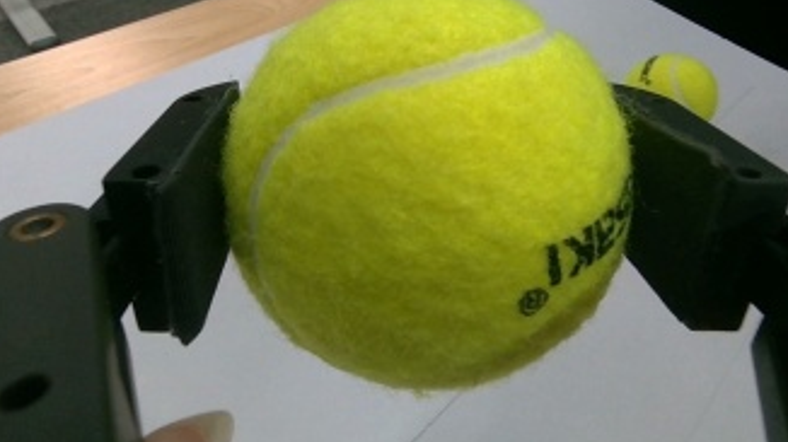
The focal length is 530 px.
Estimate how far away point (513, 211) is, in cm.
7.0
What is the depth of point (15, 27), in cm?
142.4
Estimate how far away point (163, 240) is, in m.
0.076
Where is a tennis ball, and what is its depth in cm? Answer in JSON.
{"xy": [670, 73], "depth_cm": 37.0}
